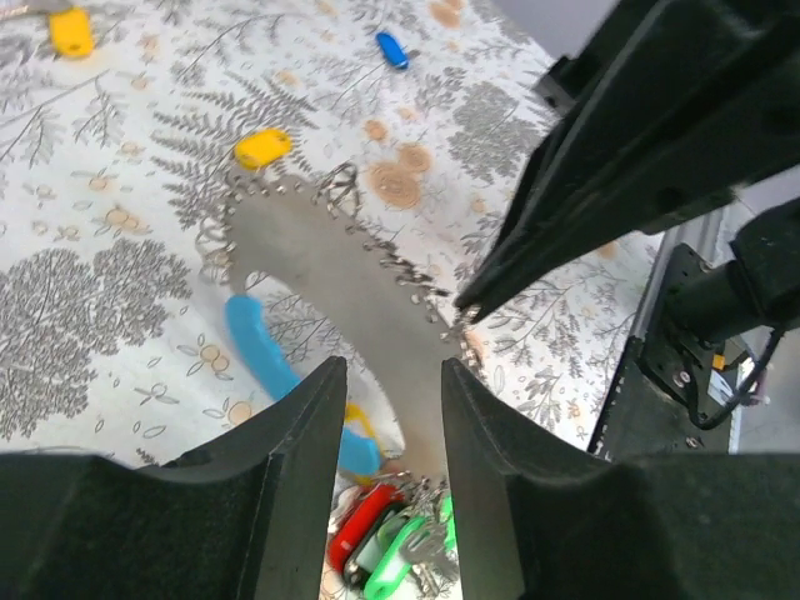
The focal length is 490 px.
Would a leftward sideways sweep of the gripper, in the camera's view, be the direction that could clip the curved grey strap at (284, 236)?
Answer:
yes
From the wrist camera's view, which side of the light-blue strap at (263, 368) faces away from the gripper: left or right?
Answer:
left
Moving the light-blue strap at (263, 368) which way, right or left, would make it more off-centre in the picture?
Answer:
left
If the camera were rotated 180 degrees about its viewing axis, would the curved grey strap at (284, 236) appear to the right of the gripper?
Answer:
yes
